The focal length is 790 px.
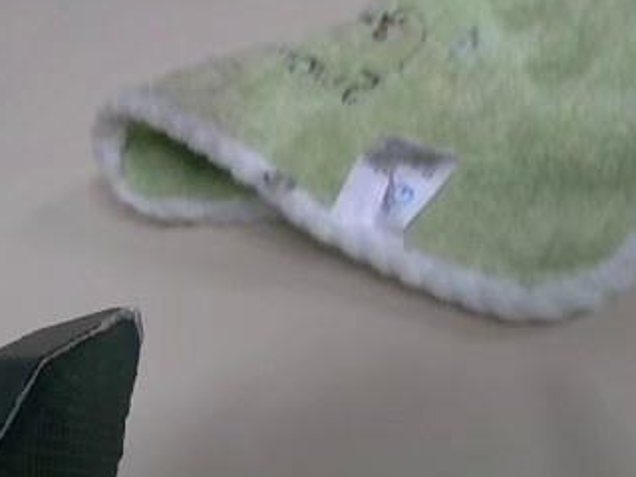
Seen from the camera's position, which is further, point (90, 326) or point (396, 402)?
point (396, 402)

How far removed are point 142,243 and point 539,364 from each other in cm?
12.9

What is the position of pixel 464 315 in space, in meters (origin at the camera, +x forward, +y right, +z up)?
(0.181, 0.034, -0.018)

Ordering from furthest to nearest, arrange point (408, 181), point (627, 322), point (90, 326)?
point (408, 181) > point (627, 322) > point (90, 326)

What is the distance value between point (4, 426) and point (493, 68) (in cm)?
20.0

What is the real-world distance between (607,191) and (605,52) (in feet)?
0.182

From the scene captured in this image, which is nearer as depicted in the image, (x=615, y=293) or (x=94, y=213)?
(x=615, y=293)

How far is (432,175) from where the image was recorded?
0.704 ft

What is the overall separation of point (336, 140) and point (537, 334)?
9.0cm

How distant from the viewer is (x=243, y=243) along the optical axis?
0.225 m

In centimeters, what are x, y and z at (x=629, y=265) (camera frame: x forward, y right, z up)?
(17.3, 6.9, -0.6)

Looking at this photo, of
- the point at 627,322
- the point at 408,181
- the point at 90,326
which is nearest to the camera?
the point at 90,326

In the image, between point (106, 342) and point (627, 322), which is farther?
point (627, 322)

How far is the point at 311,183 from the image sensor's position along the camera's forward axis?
220 millimetres

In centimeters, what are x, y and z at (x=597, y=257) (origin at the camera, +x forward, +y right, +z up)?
(17.7, 6.4, -0.4)

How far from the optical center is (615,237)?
0.179m

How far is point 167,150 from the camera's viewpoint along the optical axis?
0.260 meters

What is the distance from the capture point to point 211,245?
230 mm

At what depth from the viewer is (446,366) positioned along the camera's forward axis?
173mm

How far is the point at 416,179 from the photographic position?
21.5cm

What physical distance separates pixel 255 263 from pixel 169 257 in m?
0.030

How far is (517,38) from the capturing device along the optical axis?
0.796 feet

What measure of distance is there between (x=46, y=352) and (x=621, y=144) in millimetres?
163
